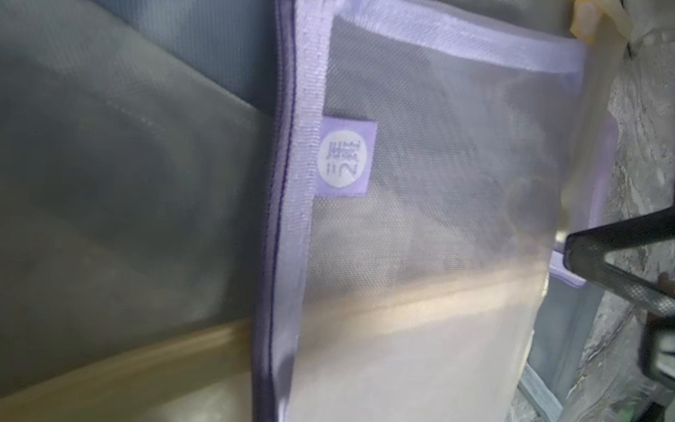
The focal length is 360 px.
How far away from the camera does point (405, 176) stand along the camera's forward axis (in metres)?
0.130

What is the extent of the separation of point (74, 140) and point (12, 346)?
4.9cm

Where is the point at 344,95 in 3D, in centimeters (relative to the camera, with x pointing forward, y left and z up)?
(10.9, -0.2, 3.4)

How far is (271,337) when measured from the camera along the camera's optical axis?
113 millimetres

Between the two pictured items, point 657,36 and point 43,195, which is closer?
point 43,195

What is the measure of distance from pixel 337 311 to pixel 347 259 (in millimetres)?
17

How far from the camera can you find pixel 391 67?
4.57 inches

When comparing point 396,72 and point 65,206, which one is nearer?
point 65,206

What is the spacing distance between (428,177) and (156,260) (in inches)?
3.73

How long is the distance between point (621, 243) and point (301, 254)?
0.473 ft

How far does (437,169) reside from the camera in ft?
0.452

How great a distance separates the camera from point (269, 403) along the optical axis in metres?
0.118

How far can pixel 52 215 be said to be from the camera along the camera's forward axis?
0.269ft

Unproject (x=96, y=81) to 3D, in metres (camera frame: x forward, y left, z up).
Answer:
(0.078, 0.056, 0.028)

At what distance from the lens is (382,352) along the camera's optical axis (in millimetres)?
145

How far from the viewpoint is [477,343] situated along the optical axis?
0.612 feet

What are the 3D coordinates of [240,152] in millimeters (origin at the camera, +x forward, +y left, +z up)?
(102, 28, 16)

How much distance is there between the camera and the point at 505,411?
0.242 metres

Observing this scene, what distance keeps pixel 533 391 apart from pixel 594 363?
0.103m

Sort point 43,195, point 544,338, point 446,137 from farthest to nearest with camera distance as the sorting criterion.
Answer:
point 544,338
point 446,137
point 43,195

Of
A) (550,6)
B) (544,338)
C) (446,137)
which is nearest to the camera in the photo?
(446,137)

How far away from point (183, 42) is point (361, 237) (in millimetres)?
79

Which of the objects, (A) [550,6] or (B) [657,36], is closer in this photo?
(A) [550,6]
